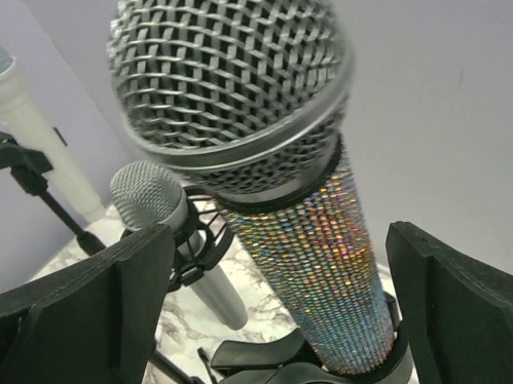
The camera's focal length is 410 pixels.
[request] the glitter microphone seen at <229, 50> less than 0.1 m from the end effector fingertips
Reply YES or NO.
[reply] YES
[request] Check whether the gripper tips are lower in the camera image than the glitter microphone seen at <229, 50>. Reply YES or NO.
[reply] YES
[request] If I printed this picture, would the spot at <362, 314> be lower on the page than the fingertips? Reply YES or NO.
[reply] YES
